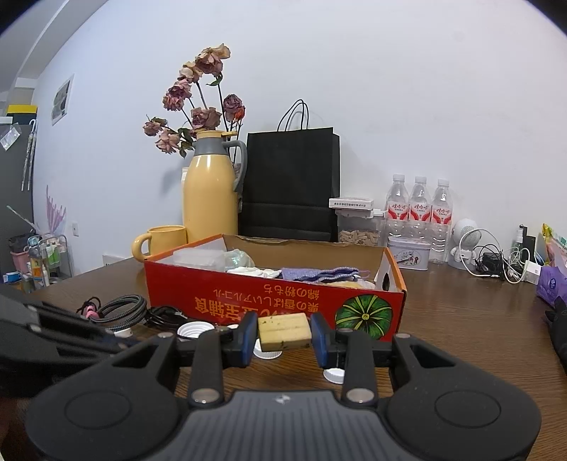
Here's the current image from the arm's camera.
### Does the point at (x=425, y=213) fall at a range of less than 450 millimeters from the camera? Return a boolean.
False

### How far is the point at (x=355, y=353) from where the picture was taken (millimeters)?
80

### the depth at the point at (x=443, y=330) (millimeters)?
292

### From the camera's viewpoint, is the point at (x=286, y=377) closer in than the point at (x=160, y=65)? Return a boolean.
True

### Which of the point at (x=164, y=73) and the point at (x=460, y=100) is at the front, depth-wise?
point at (x=460, y=100)

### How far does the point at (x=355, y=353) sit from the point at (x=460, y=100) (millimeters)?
809

